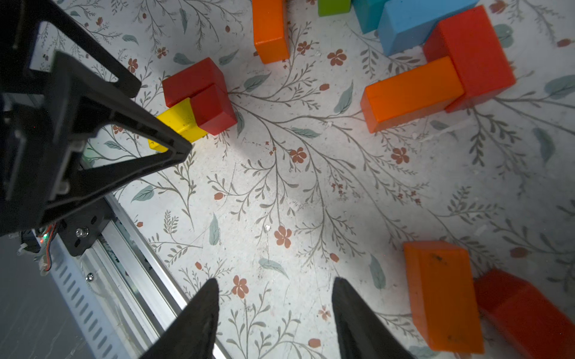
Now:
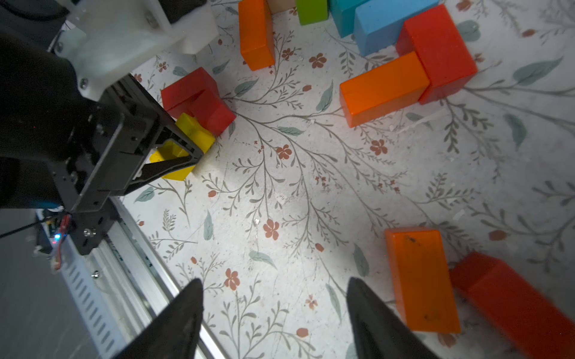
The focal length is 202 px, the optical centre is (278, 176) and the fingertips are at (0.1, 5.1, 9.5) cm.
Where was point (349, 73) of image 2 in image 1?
[371, 73]
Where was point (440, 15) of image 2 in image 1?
[478, 18]
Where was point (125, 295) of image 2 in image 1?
[123, 299]
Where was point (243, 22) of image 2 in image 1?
[257, 9]
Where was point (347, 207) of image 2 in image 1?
[365, 217]
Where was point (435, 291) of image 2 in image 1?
[460, 311]
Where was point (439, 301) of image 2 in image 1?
[463, 322]
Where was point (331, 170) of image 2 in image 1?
[349, 177]
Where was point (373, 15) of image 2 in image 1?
[405, 13]
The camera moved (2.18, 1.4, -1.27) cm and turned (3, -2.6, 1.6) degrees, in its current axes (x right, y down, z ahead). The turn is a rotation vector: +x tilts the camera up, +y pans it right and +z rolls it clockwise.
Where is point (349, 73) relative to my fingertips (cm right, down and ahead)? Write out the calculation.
Same point in image 1: (371, 73)
Lens distortion: small
Without the rotation = (371, 73) rotated by (-3, 2.6, -1.6) degrees = (377, 81)
Shift in x = 377 - 349 = 28 px
Pixels from centre = 377 - 278 = 99 px
Depth = (focal length * move right - pixels from centre * move ahead) / shift = (202 * 2.18 - 99 * (-1.27)) / 28 = (440.36 - (-125.73)) / 28 = 566.09 / 28 = 20.2 cm
Right of the camera: about 7.1 cm
Down from the camera: about -9.6 cm
Offset = (right, down, depth) - fingertips = (7.1, -9.6, 20.2) - (0.1, 5.1, 9.5) = (7.0, -14.7, 10.7) cm
Would the fingertips close on that exact spot? no
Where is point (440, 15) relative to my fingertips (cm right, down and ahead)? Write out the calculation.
Same point in image 1: (478, 18)
Lens distortion: small
Without the rotation = (478, 18) rotated by (-3, 2.6, -1.6) degrees = (484, 22)
Shift in x = 484 - 440 = 44 px
Pixels from centre = 484 - 278 = 206 px
Depth = (focal length * move right - pixels from centre * move ahead) / shift = (202 * 2.18 - 206 * (-1.27)) / 44 = (440.36 - (-261.62)) / 44 = 701.98 / 44 = 16.0 cm
Right of the camera: about 12.9 cm
Down from the camera: about -11.9 cm
Offset = (right, down, depth) - fingertips = (12.9, -11.9, 16.0) - (0.1, 5.1, 9.5) = (12.8, -17.0, 6.5) cm
Would the fingertips close on that exact spot? no
